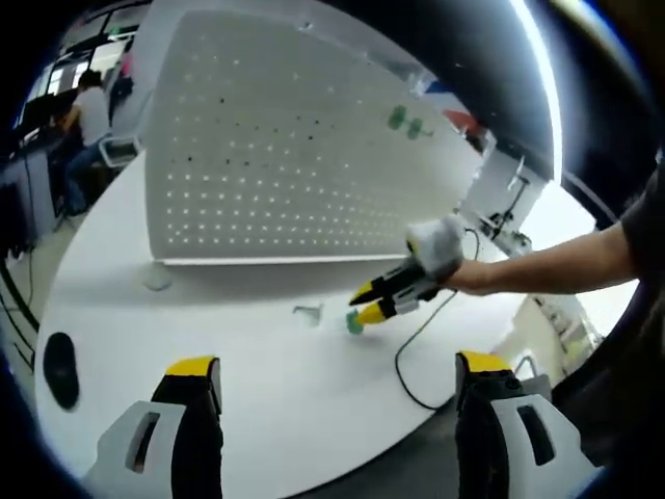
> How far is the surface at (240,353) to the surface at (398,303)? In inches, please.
8.7 inches
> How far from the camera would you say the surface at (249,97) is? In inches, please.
7.8 inches
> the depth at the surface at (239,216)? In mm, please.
307 millimeters
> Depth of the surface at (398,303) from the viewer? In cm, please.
28.8 centimeters
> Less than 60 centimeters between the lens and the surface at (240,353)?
yes
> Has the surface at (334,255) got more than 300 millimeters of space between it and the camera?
yes
